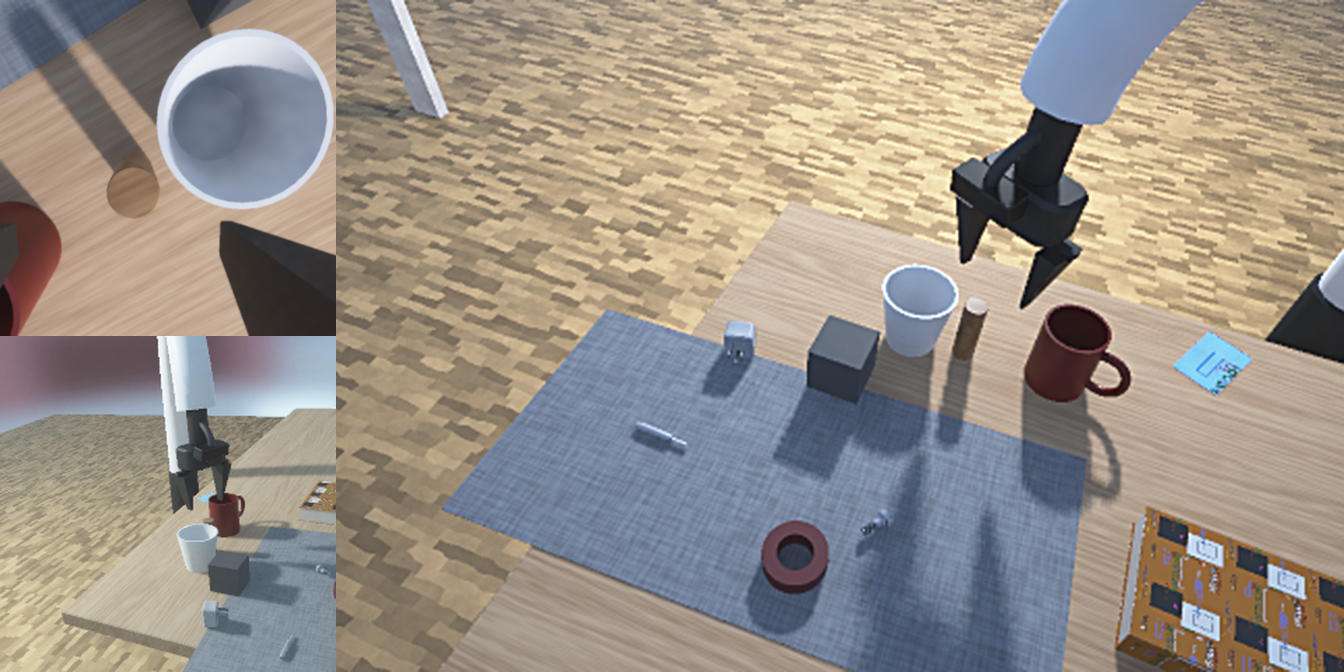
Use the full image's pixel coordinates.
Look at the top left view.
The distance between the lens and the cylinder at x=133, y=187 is 14.4 cm.
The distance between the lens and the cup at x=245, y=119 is 21.7 cm.
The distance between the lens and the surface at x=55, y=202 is 21.6 cm.
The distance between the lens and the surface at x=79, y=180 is 21.5 cm.
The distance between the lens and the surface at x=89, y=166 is 21.5 cm.
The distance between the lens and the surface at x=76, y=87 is 20.7 cm.
